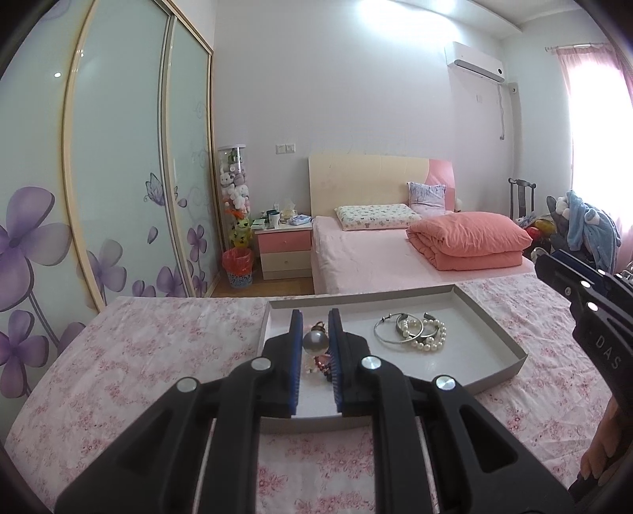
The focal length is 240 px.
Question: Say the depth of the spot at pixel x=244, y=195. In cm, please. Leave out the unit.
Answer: 199.5

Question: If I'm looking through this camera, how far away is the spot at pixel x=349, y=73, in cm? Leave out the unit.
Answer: 179.0

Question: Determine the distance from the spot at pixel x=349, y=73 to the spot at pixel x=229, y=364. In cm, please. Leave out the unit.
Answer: 244.5

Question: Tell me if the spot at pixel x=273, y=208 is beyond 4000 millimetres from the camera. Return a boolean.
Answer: False

